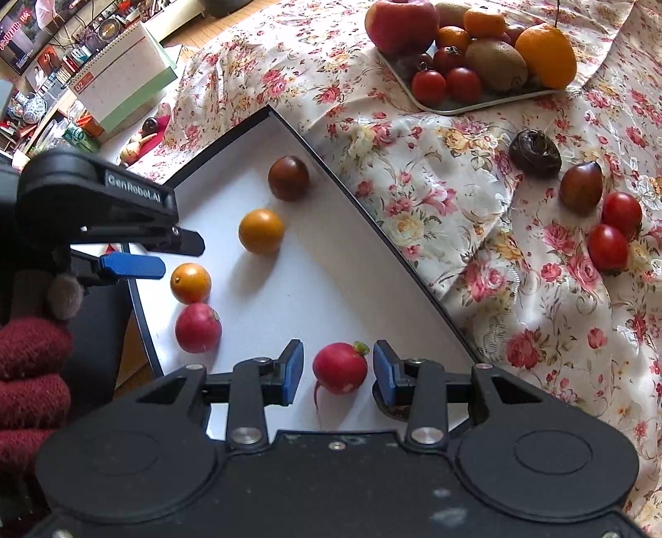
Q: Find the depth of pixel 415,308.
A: 20.9cm.
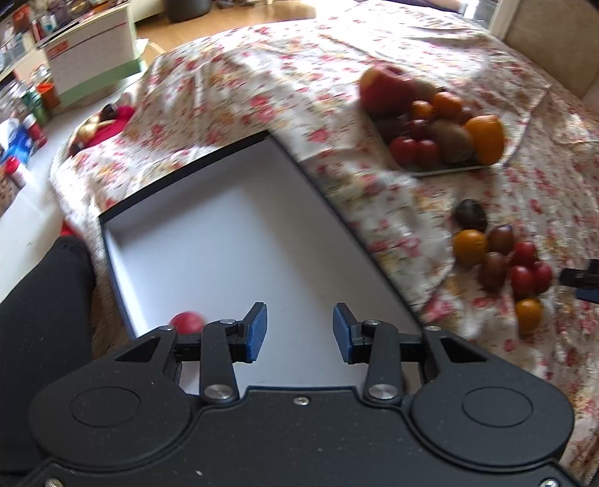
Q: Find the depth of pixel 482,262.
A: 24.2cm.
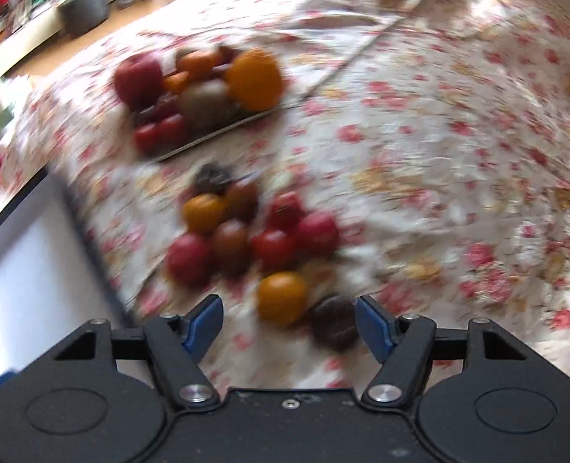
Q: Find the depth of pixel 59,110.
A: 41.0cm.
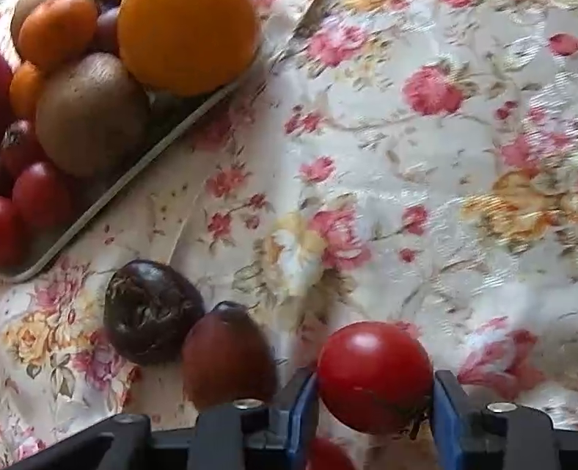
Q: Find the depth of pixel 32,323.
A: 23.2cm.
